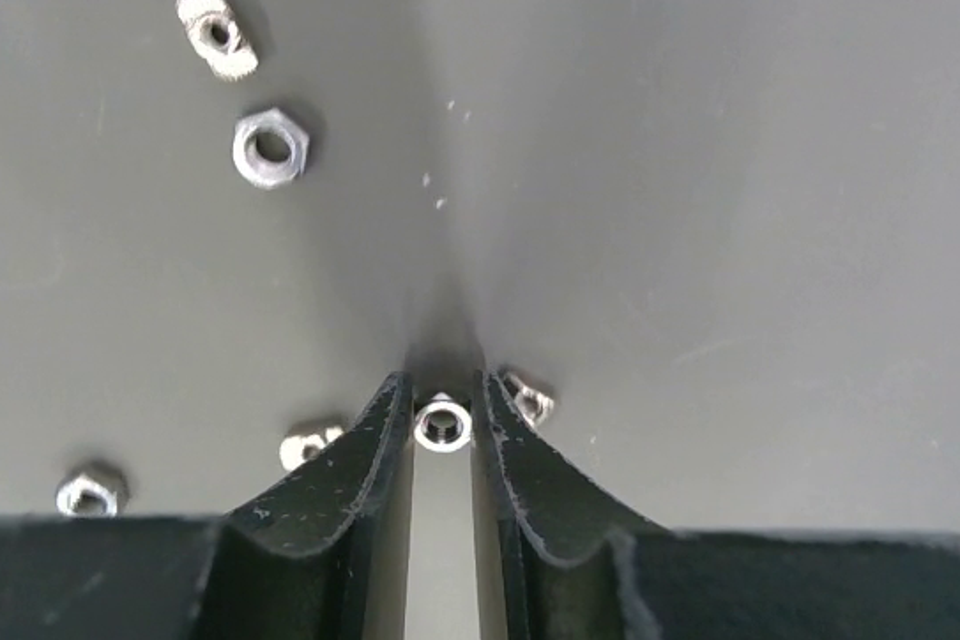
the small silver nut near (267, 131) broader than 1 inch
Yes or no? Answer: no
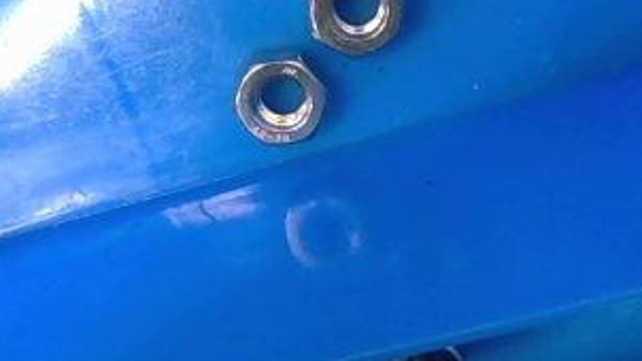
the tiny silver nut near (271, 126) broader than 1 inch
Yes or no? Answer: no
